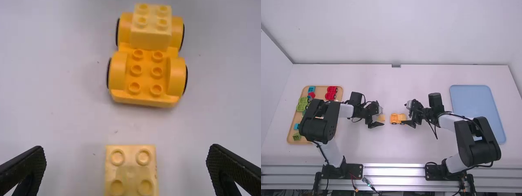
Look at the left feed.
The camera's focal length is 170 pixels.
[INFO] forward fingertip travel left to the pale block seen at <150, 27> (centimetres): 7.2
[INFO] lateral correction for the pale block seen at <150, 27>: right
